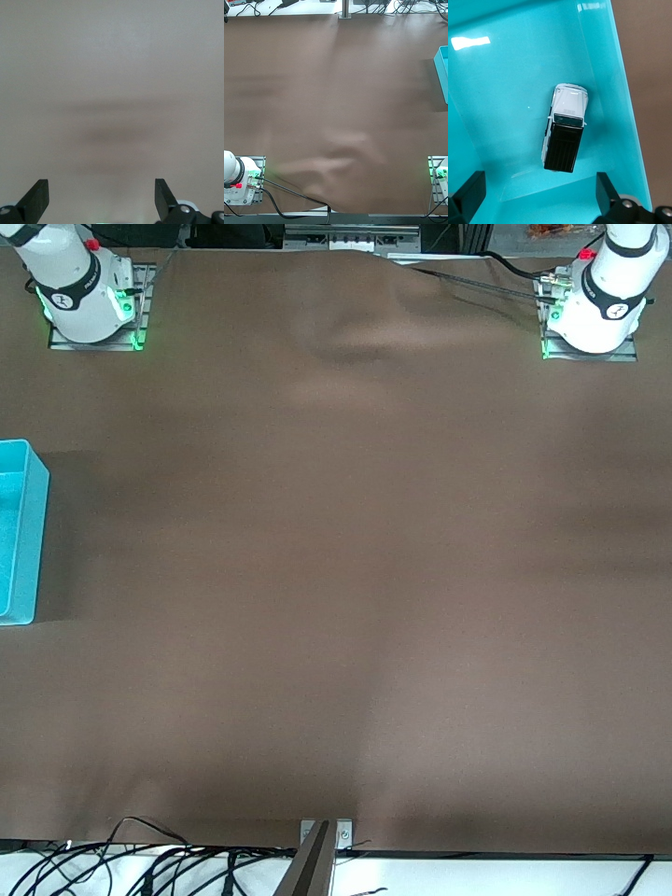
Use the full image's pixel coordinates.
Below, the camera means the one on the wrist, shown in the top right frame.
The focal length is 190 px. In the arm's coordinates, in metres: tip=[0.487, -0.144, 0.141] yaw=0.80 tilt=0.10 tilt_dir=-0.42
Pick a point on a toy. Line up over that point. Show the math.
Toy: at (565, 134)
Going straight down, the gripper lands at: (544, 125)
Gap right in the image: about 0.029 m
Gap up in the image: about 0.002 m
Image right, in the arm's axes = (cos(yaw), sin(yaw)) = (cos(0.80), sin(0.80)) = (0.697, 0.717)
Image up, in the arm's axes = (-sin(yaw), cos(yaw)) = (-0.717, 0.697)
Move = gap right * image right + gap up * image up = 0.029 * (0.697, 0.717) + 0.002 * (-0.717, 0.697) = (0.019, 0.022) m
Target = tip + move = (0.487, -0.144) + (0.019, 0.022) = (0.506, -0.122) m
Distance to move = sqrt(0.019^2 + 0.022^2) = 0.029 m
Lined up already (within 0.02 m)? 0.029 >= 0.02, so no
